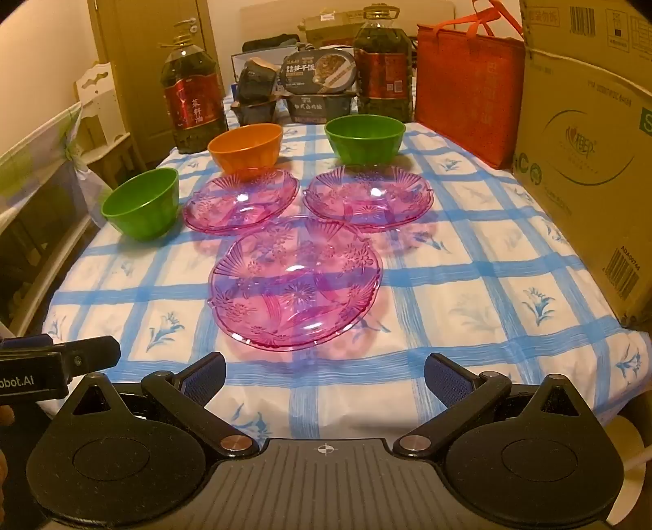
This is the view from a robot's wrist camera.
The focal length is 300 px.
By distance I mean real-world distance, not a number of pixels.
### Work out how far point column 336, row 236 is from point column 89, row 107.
1752 mm

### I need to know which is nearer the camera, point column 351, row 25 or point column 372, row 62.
point column 372, row 62

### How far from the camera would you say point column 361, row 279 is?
325 mm

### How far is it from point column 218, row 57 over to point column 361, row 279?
2030 mm

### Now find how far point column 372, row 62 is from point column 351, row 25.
1021 mm

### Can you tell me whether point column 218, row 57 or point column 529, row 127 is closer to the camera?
point column 529, row 127

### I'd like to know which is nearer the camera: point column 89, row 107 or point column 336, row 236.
point column 336, row 236

